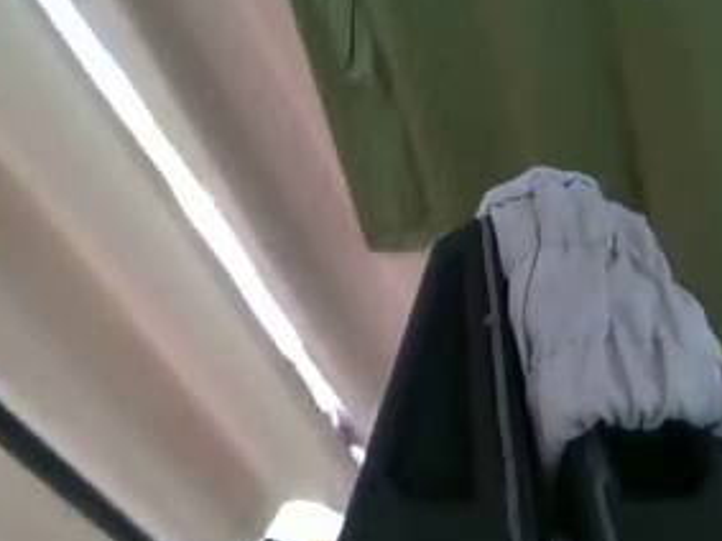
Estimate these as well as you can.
Prompt: Which has the lower depth value, pixel (x=368, y=264) or pixel (x=243, y=195)?
[A] pixel (x=243, y=195)
[B] pixel (x=368, y=264)
Response: A

Prompt: In this image, is pixel (x=389, y=266) over 400 mm away from the camera?
[A] No
[B] Yes
Response: B

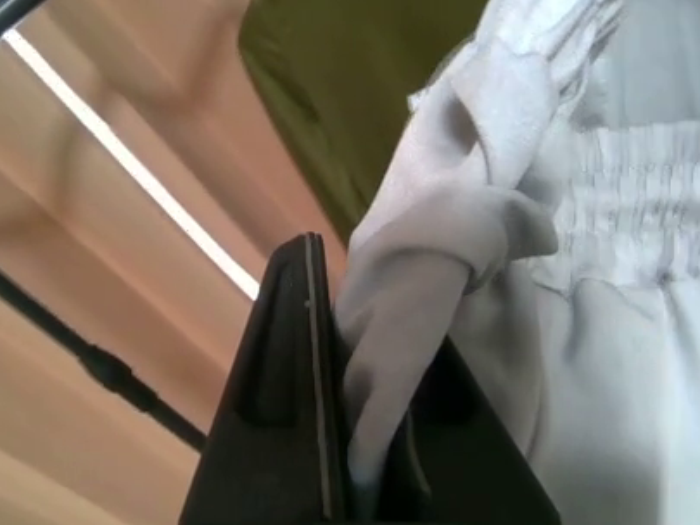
Prompt: Which has the lower depth value, pixel (x=99, y=116) or pixel (x=197, y=392)?
[A] pixel (x=99, y=116)
[B] pixel (x=197, y=392)
Response: A

Prompt: In this image, is pixel (x=139, y=171) over 430 mm away from the camera?
[A] No
[B] Yes
Response: B

